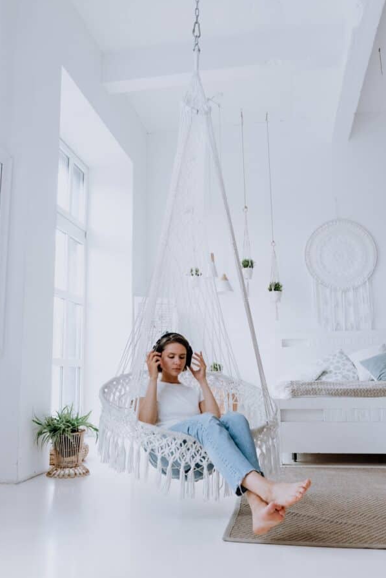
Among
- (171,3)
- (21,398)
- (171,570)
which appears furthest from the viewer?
(171,3)

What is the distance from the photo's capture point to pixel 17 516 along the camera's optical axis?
2.12m

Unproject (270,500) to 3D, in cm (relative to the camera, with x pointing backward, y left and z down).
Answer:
(-167, -25, 68)

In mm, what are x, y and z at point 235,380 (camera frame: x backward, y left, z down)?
(-3045, -249, 538)

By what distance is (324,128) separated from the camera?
5174 mm

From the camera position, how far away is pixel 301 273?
5148 millimetres

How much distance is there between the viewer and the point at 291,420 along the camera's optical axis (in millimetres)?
3353

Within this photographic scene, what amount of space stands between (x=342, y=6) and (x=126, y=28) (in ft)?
5.40

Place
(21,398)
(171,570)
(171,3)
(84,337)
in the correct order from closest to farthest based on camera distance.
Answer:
1. (171,570)
2. (21,398)
3. (171,3)
4. (84,337)

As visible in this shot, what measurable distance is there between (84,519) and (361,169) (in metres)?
4.36

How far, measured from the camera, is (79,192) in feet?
16.3

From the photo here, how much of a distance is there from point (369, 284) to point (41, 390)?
3.31 meters

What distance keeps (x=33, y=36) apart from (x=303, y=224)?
3063 millimetres

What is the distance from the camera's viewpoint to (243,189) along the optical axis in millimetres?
5422

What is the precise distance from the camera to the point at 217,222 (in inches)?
214

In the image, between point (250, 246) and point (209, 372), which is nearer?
point (209, 372)

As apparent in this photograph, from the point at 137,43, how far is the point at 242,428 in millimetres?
3506

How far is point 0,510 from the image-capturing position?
2222 millimetres

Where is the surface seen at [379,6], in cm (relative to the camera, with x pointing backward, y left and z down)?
(-321, -116, -175)

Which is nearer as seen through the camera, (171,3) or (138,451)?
(138,451)

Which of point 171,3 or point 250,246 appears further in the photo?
point 250,246

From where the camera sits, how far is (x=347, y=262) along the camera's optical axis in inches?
200

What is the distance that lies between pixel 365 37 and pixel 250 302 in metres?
2.56
